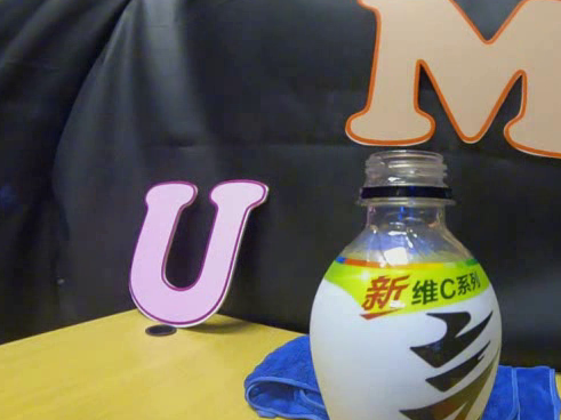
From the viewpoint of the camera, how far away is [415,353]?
0.074 metres

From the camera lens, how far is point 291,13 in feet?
1.856

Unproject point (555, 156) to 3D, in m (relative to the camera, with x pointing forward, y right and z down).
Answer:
(0.348, 0.320, -0.091)

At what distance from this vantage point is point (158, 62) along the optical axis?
716 mm

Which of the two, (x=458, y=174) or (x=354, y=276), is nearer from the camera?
(x=354, y=276)

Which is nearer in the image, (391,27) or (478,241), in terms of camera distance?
(478,241)

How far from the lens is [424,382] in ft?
0.238

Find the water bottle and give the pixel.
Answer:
(407, 360)

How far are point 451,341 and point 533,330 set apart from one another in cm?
42.4

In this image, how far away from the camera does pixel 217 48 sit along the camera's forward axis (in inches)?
25.34

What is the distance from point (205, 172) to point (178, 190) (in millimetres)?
69

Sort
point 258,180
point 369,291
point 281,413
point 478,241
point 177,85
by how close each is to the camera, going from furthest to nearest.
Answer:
1. point 177,85
2. point 258,180
3. point 478,241
4. point 281,413
5. point 369,291

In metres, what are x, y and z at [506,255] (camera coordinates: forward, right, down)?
(0.387, 0.279, 0.057)

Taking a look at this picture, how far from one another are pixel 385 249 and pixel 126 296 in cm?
77.6

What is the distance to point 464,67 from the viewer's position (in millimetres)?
409

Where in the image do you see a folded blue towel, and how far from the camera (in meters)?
[281,385], 0.328 meters

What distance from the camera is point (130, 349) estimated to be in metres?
0.467

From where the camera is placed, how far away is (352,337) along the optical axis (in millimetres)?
83

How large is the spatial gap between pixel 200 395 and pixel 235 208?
33.9 centimetres
